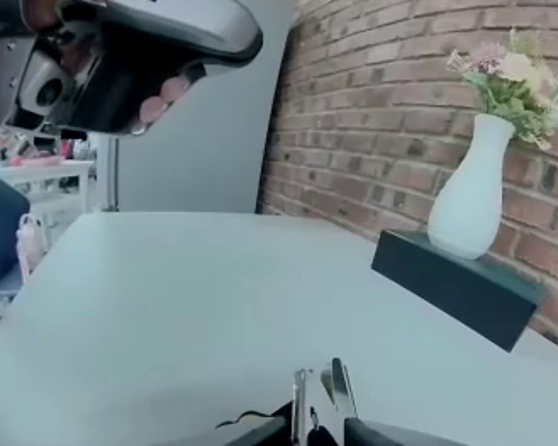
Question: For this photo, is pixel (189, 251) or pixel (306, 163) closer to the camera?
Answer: pixel (189, 251)

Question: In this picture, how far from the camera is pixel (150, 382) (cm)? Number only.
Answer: 13.7

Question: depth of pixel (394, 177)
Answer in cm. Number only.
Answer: 56.9

